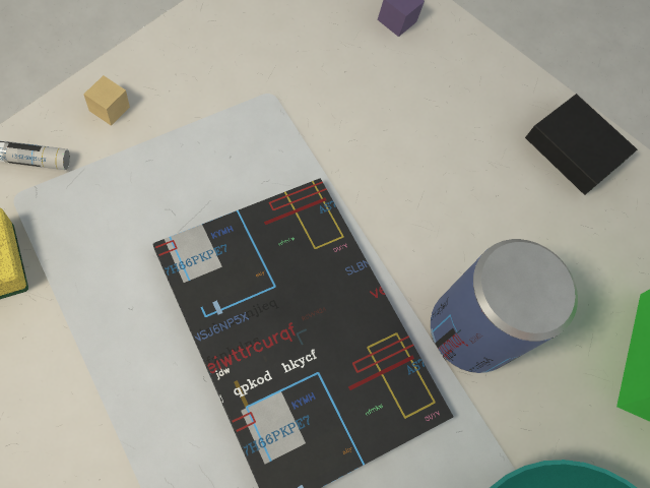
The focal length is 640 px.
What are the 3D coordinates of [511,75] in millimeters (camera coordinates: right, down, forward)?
(190, -171, 661)

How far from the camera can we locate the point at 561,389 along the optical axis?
535mm

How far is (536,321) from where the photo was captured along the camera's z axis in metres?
0.433

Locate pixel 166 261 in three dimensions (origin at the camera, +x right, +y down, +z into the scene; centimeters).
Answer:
(-12.9, 1.5, 51.6)

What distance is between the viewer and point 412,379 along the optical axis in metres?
0.507

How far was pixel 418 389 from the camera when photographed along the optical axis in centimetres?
50.4

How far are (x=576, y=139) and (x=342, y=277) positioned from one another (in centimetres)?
26.6

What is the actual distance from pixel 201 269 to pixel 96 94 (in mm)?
186

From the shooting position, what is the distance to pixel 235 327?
503 mm

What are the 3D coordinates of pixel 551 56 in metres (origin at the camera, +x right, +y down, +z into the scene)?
(0.584, -0.482, 1.674)

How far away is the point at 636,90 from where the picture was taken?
65.61 inches

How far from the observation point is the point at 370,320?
52.1cm

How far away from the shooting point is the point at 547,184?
2.015 ft

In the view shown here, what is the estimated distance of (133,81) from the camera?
595mm

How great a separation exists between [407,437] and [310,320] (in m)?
0.116

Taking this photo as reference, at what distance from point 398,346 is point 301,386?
8.6 cm

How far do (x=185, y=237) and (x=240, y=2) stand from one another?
27.2 cm
